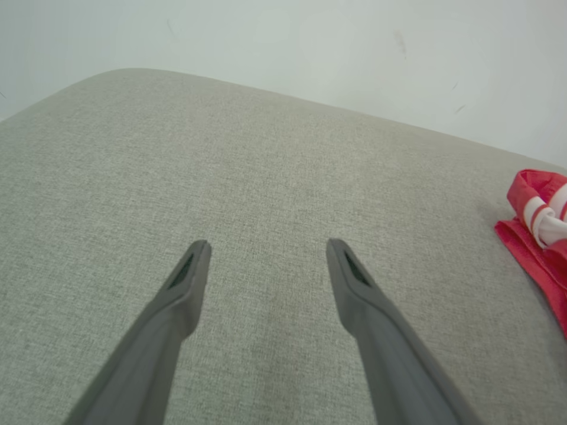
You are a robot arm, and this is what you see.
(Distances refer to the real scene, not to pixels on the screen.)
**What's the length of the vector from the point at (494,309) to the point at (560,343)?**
4.4 centimetres.

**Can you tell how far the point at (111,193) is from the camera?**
19.6 centimetres.

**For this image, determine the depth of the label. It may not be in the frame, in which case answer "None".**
None

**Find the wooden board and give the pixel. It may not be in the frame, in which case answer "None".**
None

